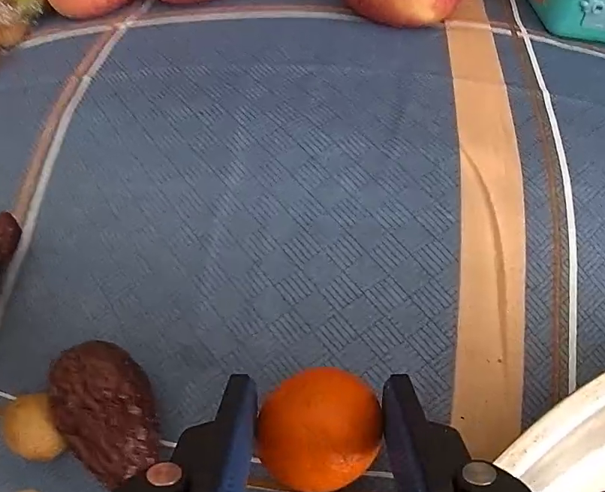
- Tell me how far into the scene point [519, 94] sits, measured from the camera.
- About 18.9 cm.
- Tell me if point [165, 407] is nearer to the camera than 30 cm. Yes or no?
- Yes.
- Which is further into the scene, point [43, 80] or point [384, 374]?
- Point [43, 80].
- What is the distance between the camera and point [535, 56]?
- About 20.4 cm.
